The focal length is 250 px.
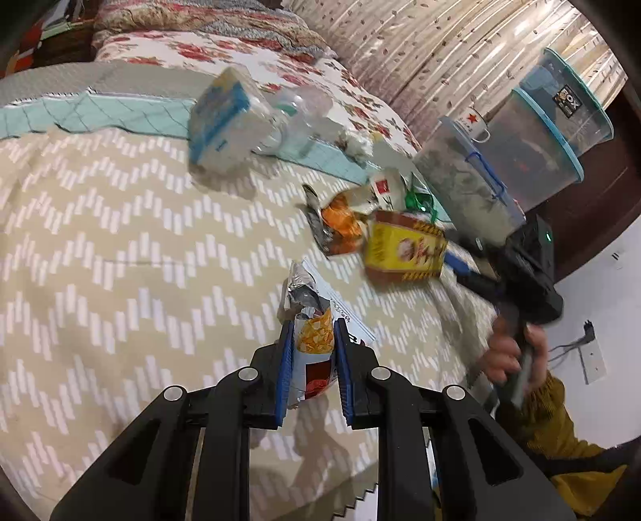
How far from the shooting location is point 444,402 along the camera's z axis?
0.211 feet

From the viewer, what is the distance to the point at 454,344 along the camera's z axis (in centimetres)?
25.7

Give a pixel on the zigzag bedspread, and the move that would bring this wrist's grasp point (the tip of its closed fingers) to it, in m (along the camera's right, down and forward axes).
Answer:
(119, 261), offset (-0.102, -0.040, -0.030)

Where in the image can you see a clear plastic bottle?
(300,116)

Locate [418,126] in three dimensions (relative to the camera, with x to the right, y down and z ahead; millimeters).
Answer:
(611, -843, 1172)

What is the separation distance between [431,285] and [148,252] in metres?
0.295

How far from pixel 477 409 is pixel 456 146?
2.560 ft

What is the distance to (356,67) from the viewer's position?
122.9cm

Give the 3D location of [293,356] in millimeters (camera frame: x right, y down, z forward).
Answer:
(-9, 38, 104)

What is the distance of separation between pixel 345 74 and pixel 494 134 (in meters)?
1.072

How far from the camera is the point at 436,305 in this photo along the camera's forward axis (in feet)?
0.883

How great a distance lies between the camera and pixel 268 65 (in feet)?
2.311

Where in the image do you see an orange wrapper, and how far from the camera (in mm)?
(339, 229), 201 mm

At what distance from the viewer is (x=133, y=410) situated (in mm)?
73

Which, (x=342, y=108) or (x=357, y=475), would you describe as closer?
(x=357, y=475)

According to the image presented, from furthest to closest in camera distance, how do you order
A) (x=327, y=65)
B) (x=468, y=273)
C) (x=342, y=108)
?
(x=327, y=65), (x=342, y=108), (x=468, y=273)

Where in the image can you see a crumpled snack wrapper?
(310, 321)

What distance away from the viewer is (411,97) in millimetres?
1107

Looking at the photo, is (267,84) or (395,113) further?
(395,113)

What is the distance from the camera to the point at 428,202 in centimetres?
26.5

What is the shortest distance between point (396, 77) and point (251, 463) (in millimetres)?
1706
